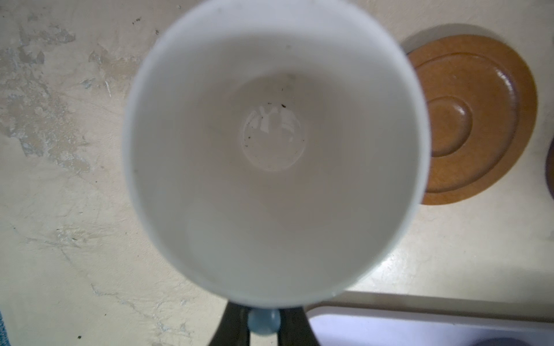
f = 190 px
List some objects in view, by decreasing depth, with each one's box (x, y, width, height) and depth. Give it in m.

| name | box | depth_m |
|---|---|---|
| white plastic tray | [307, 307, 247, 39] | 0.194 |
| brown round saucer | [408, 35, 129, 170] | 0.131 |

